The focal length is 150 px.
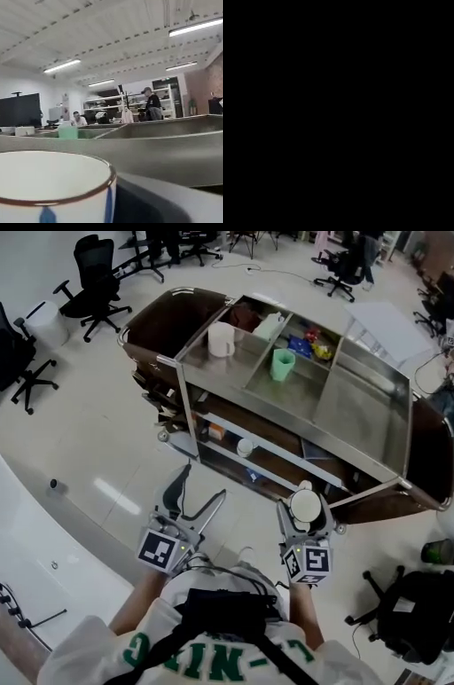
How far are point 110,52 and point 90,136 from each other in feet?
13.607

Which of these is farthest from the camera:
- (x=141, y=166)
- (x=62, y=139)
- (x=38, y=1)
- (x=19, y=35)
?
(x=19, y=35)

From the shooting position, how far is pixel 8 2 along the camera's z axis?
1509 mm

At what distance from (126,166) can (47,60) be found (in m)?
4.565

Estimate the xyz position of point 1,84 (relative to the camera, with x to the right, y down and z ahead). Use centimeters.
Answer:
(-284.6, -69.3, 318.7)

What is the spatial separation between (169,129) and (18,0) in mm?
2452

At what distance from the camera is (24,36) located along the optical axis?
2.558m

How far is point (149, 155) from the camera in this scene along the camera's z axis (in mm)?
245

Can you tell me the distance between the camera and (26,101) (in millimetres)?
3079

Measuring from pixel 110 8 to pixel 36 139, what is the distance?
2.628 meters

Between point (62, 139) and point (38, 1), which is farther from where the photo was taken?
point (38, 1)

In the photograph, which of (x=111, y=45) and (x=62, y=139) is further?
(x=111, y=45)

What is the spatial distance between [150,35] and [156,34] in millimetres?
154

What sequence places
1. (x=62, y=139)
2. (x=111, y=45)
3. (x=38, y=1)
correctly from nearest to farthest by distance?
(x=62, y=139) < (x=38, y=1) < (x=111, y=45)

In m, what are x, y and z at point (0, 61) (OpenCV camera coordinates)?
(-2.799, -1.348, 3.022)

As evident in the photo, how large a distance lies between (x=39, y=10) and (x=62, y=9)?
0.419 meters

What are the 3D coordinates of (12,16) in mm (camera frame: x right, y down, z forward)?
(-1519, -1651, 1834)

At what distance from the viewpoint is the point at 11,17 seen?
1848 mm

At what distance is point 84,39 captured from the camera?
348.6cm

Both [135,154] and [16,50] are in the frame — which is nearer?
[135,154]

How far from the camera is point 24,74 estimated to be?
13.053 feet

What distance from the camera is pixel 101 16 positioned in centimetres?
270.9

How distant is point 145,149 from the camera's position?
24.6cm
